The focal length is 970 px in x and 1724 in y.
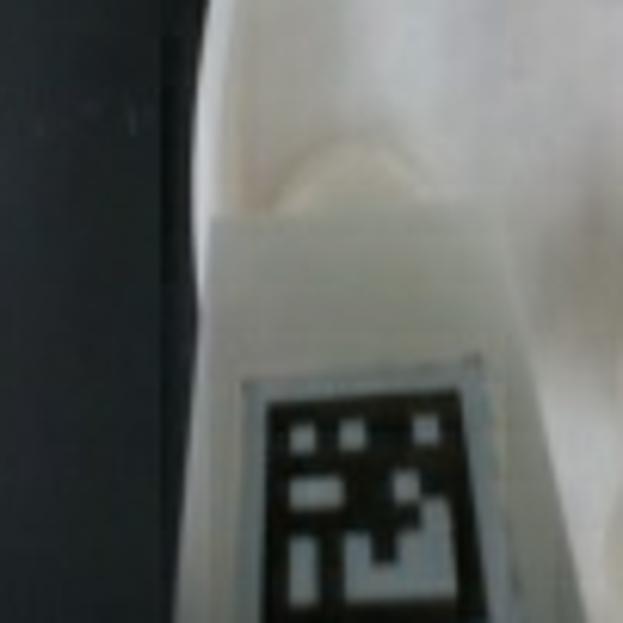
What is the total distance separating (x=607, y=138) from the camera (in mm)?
147

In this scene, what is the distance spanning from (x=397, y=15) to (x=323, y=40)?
0.037 ft

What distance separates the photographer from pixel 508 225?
0.150m

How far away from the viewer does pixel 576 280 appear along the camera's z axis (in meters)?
0.151

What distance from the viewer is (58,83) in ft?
0.518

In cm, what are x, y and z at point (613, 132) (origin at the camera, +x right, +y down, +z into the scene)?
(4.6, -1.5, 14.6)

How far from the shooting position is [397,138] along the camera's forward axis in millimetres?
149

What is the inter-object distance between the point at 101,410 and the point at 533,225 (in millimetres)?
75

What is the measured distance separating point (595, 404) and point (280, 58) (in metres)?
0.059

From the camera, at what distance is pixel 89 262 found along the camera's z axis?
16.4cm

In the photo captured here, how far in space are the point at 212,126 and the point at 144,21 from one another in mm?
33

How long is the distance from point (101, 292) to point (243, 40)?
0.150 ft

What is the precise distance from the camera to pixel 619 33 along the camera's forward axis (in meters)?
0.144

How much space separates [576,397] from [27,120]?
0.303 ft

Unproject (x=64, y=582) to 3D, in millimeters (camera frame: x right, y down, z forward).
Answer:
(-45, 28, 177)

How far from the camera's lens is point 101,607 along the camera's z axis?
0.582 ft

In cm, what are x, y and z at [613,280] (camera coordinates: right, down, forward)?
(4.7, -0.3, 15.1)

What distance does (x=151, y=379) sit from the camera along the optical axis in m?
0.168
